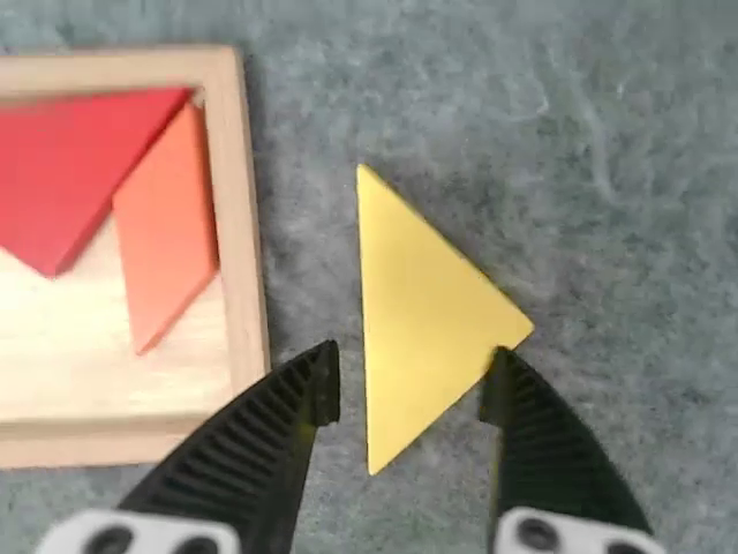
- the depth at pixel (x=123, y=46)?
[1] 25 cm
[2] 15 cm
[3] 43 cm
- 2
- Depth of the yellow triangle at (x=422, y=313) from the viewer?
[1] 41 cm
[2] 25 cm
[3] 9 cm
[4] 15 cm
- 4
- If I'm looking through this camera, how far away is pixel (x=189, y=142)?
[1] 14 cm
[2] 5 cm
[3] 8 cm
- 1
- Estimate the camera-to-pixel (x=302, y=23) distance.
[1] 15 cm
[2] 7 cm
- 1
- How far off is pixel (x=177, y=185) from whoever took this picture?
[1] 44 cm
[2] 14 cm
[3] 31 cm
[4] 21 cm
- 2
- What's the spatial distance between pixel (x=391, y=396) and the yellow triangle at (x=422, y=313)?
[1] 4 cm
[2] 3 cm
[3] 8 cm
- 2
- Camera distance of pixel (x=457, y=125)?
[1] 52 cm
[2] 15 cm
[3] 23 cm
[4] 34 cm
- 2
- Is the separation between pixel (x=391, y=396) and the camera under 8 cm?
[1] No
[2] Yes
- 1
